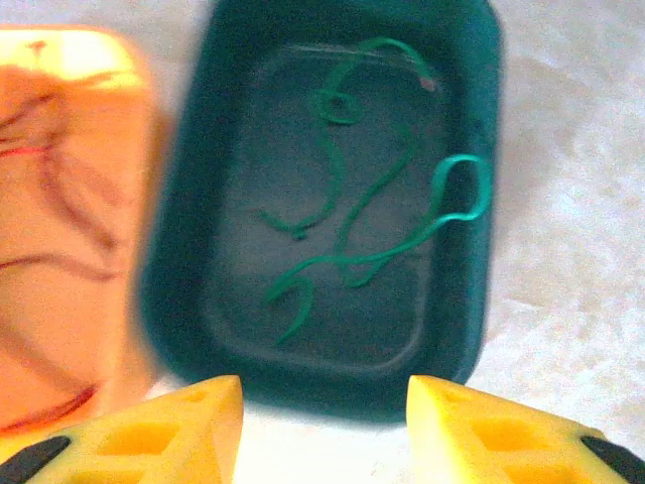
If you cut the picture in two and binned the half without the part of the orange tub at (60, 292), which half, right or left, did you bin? right
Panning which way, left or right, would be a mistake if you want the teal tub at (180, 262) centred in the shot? right
